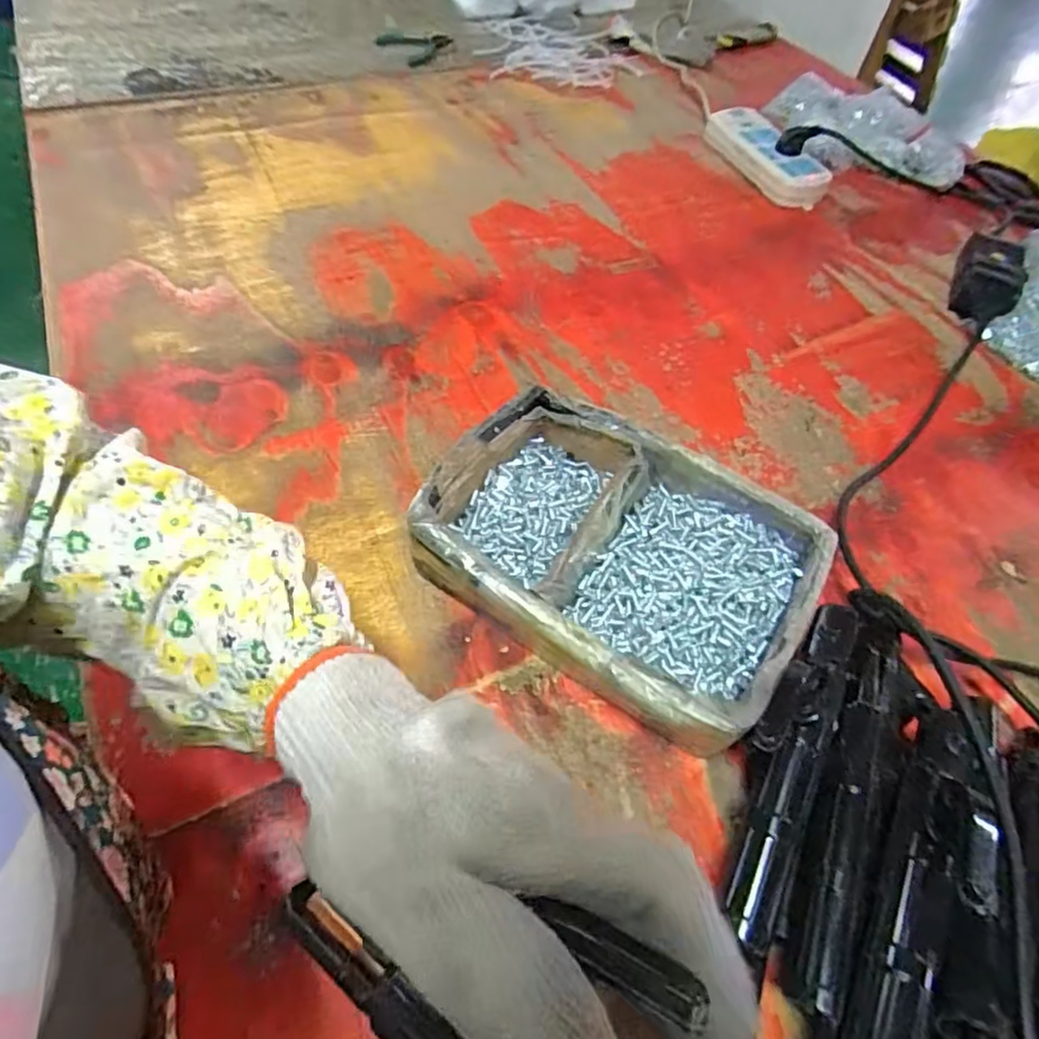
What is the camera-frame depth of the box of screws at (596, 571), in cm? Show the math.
Edge pixels: (436, 467), (791, 660)
Real span parallel to the image plane ≈ 28.4 cm
Span in the image = √((791 - 436)² + (660 - 467)²) = 404 px
Focal length ≈ 610 px
Distance from the camera = focal length × real span / span in the image = 610 × 28.4 / 404 = 42.9 cm
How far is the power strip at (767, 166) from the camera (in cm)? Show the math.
Edge pixels: (711, 113), (819, 201)
Real span parallel to the image plane ≈ 18.2 cm
Span in the image = √((819 - 711)² + (201 - 113)²) = 139 px
Distance from the camera = focal length × real span / span in the image = 610 × 18.2 / 139 = 79.9 cm
